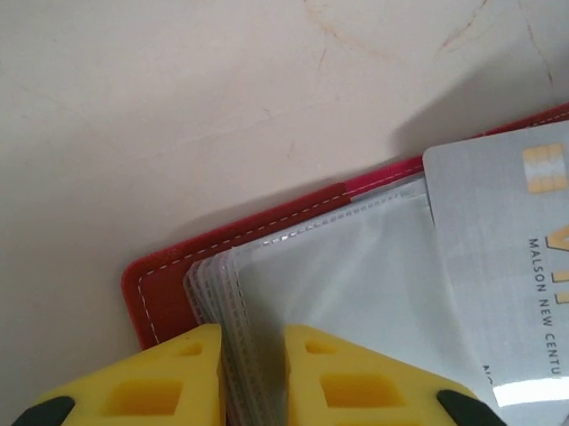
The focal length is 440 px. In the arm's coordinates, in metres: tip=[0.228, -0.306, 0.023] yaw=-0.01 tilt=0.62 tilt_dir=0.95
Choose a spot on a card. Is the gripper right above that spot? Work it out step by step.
Card: pixel (516, 275)
Going straight down, the gripper lands at: (254, 348)
Offset right in the picture ≈ 0.061 m
Offset up in the picture ≈ 0.013 m
Picture right, in the arm's axes = (cos(yaw), sin(yaw)) = (cos(-0.01), sin(-0.01)) = (1.000, -0.010)
Picture up, in the arm's axes = (-sin(yaw), cos(yaw)) = (0.010, 1.000)
Move = offset right * picture right + offset up * picture up = 0.061 * (1.000, -0.010) + 0.013 * (0.010, 1.000) = (0.061, 0.012) m
Target = tip + move = (0.228, -0.306) + (0.061, 0.012) = (0.289, -0.294) m
Length of the move = sqrt(0.061^2 + 0.012^2) = 0.062 m
Lined up (within 0.02 m)? 0.062 >= 0.02, so no
